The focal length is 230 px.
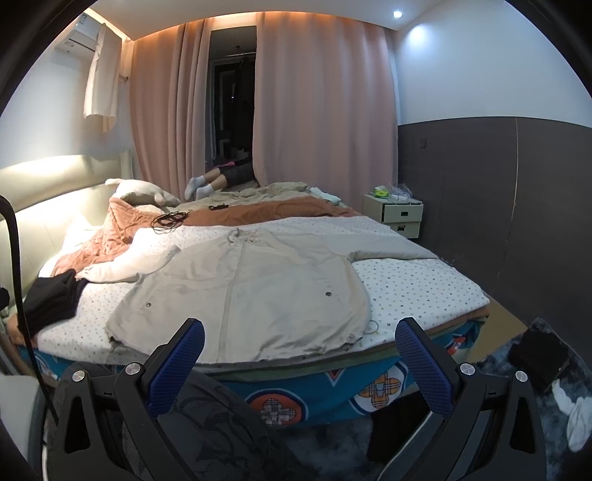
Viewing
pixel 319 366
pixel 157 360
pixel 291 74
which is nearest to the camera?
pixel 157 360

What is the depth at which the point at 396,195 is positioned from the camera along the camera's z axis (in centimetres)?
188.8

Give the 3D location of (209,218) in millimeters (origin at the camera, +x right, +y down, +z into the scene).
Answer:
(-492, -195, 1181)

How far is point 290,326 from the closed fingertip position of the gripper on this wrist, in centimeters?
32.0

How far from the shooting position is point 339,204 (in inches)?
62.69

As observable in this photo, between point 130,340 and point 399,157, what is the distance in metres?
2.512

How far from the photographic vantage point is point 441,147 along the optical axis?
1.433 m

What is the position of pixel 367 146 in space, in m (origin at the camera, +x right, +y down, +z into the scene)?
(0.636, -1.001, 1.877)

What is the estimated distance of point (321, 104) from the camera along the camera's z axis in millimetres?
1739

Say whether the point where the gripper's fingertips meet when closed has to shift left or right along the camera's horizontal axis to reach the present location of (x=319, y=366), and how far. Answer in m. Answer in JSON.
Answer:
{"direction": "right", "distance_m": 0.041}

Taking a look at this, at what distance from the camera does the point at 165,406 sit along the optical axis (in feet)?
0.207

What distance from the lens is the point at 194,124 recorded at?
5.329 ft

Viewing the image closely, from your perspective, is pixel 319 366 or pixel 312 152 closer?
pixel 319 366

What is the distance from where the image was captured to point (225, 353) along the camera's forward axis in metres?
0.381

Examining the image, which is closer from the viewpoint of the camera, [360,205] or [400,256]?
[400,256]

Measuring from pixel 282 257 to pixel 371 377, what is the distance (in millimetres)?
470

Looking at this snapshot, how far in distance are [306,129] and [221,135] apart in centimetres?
139.5

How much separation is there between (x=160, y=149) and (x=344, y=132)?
1.688 meters

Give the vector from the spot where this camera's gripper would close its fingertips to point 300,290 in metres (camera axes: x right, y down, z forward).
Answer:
(0.002, 0.053, 0.432)

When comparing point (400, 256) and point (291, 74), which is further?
point (291, 74)

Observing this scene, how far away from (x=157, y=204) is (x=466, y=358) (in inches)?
75.08

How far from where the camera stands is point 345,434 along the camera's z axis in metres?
0.530

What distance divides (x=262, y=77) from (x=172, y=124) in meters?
0.895

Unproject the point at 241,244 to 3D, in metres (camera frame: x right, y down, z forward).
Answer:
(-0.241, -0.041, 0.926)

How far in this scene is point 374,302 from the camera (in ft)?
1.709

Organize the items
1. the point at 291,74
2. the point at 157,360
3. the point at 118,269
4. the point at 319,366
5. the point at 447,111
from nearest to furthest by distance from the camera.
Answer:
1. the point at 157,360
2. the point at 319,366
3. the point at 118,269
4. the point at 447,111
5. the point at 291,74

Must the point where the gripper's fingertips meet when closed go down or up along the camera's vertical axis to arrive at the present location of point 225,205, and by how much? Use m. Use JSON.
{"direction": "up", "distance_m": 0.325}
